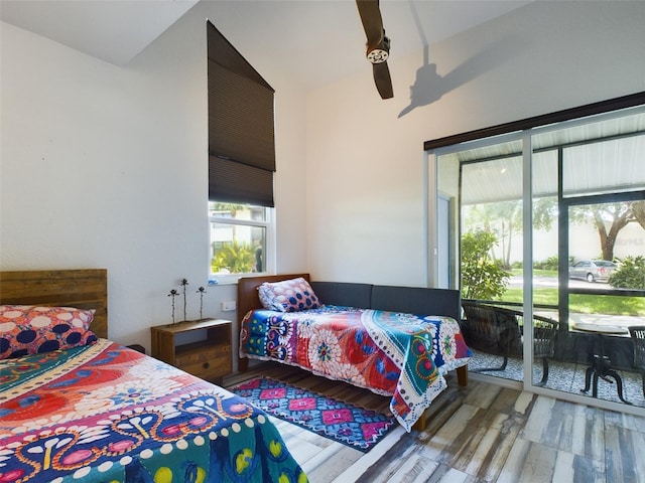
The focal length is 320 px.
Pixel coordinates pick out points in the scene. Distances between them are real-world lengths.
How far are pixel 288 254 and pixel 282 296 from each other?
2.46 feet

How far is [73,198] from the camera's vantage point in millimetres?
2326

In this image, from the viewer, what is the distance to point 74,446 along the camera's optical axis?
0.93 metres

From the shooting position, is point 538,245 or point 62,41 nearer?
point 62,41

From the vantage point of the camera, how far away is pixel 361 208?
379cm

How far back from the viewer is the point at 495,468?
179 cm

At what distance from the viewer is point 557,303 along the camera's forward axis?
2.76 meters

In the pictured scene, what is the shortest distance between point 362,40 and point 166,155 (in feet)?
7.48

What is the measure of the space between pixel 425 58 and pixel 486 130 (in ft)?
3.38

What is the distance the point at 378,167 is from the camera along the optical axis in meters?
3.66

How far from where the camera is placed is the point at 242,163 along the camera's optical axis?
3.52 m

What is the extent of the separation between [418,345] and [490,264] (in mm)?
1339

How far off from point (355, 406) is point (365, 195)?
221 centimetres

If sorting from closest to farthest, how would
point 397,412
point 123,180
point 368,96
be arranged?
point 397,412
point 123,180
point 368,96

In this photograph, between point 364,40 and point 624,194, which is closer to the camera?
point 624,194

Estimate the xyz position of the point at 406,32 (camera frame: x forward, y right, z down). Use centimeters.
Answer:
(319, 83, -206)

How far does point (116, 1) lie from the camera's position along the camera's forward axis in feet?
6.15

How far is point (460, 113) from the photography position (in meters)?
3.13

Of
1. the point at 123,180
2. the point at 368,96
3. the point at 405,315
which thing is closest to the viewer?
the point at 123,180

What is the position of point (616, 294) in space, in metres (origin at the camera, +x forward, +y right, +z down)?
(2.53, 2.30, 0.41)

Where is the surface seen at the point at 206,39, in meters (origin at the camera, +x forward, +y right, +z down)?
(3.16, -1.14, -1.98)

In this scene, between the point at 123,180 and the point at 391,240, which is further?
the point at 391,240

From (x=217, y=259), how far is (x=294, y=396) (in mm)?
1534
